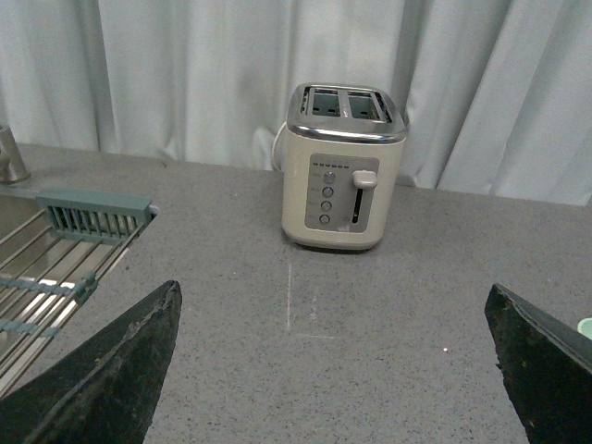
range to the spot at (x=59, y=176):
68.8 centimeters
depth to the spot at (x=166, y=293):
8.9 centimeters
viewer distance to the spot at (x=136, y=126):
74.4 centimeters
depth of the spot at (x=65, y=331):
39.4 centimeters
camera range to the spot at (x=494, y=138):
64.5 centimeters
